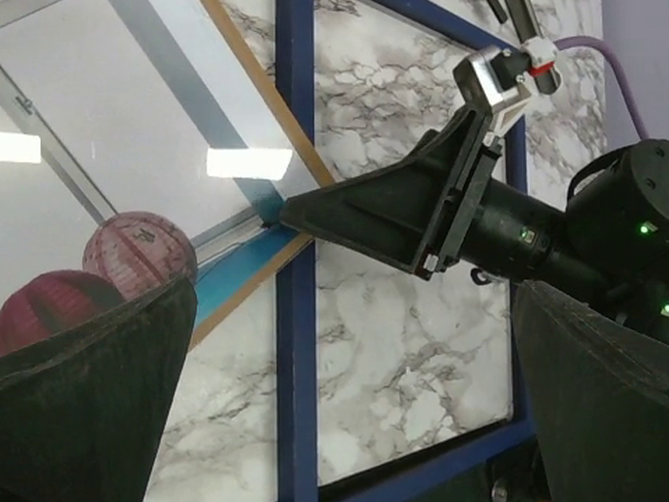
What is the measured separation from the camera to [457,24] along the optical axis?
536 millimetres

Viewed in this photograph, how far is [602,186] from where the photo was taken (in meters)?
0.277

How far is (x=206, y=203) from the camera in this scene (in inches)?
13.20

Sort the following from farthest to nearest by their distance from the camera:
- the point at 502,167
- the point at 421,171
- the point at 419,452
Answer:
the point at 502,167 > the point at 419,452 > the point at 421,171

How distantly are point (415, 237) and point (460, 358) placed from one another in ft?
0.889

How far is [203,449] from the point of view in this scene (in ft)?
1.160

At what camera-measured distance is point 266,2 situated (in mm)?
390

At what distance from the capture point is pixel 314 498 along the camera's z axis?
1.279 feet

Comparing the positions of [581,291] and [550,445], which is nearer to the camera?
[550,445]

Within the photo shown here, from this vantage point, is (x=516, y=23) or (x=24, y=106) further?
(x=516, y=23)

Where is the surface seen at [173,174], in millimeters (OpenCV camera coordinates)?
(-94, -46, 329)

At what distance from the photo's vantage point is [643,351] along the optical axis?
0.090 m

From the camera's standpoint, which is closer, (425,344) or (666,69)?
(425,344)

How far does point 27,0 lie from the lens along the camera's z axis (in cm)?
28.6

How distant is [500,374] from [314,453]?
277 millimetres

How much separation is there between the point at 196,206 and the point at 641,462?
290mm

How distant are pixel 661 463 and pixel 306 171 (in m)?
0.290

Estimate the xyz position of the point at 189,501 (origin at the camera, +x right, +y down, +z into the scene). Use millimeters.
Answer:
(-88, 152, 347)

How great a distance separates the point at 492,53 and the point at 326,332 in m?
0.232

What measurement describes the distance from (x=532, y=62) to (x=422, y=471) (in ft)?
1.118

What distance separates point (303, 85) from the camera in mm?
390

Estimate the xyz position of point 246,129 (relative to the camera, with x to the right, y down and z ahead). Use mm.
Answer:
(-53, -74, 332)

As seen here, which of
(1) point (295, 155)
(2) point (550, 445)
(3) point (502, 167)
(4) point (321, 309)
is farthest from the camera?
(3) point (502, 167)
